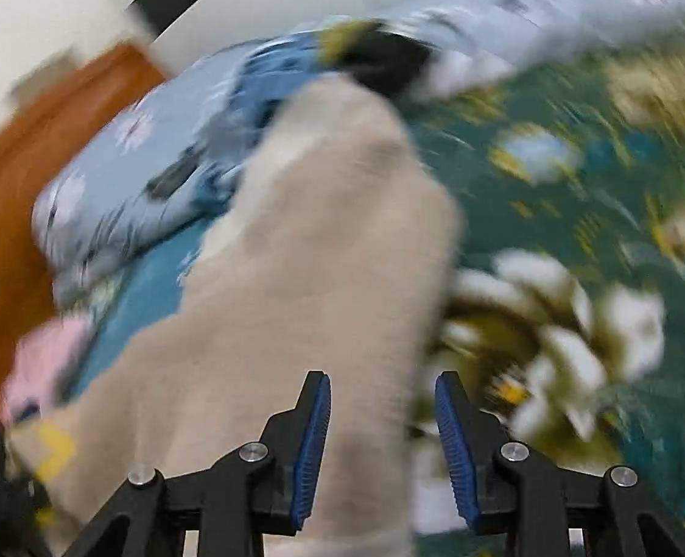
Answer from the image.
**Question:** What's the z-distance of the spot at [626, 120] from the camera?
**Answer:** around 0.22m

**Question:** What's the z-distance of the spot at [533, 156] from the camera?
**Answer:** around 0.25m

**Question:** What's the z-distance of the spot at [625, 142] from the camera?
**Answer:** around 0.20m

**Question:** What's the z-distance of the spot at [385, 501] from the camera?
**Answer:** around 0.14m

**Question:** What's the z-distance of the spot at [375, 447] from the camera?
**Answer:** around 0.16m

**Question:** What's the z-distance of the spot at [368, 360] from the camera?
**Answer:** around 0.18m

